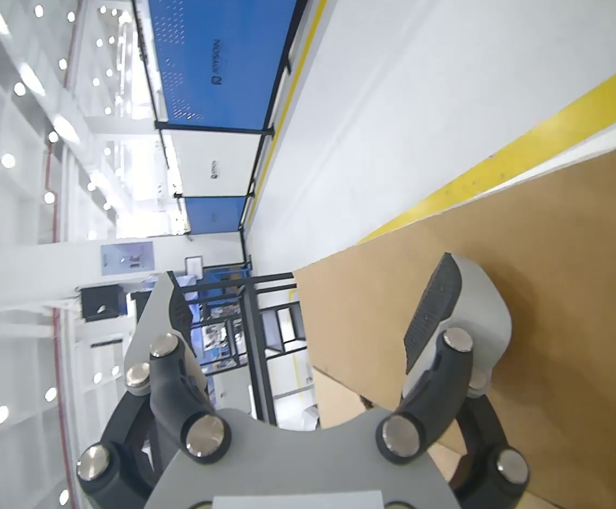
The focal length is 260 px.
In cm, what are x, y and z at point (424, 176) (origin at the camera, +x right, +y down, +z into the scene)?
(50.1, -32.3, 112.9)

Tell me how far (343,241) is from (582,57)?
1.394 meters

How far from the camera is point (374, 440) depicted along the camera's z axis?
0.061 metres

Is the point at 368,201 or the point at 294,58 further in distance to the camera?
the point at 294,58

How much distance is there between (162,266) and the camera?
12.983 ft

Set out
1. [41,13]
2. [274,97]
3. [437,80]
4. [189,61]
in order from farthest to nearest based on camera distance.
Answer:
[41,13] → [274,97] → [189,61] → [437,80]

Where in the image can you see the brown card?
[563,283]

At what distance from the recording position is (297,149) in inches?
93.12

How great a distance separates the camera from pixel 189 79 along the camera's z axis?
2105mm

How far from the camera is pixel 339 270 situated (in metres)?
0.227

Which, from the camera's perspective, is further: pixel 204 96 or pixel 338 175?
pixel 204 96

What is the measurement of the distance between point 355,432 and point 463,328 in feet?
0.136

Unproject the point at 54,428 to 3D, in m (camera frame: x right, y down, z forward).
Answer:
(-4.507, 3.096, 4.518)

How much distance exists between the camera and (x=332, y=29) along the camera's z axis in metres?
1.624

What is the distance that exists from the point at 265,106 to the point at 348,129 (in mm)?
1329

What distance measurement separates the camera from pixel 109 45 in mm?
4511

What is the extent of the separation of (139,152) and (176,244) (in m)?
2.159

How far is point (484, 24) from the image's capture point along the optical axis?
790mm
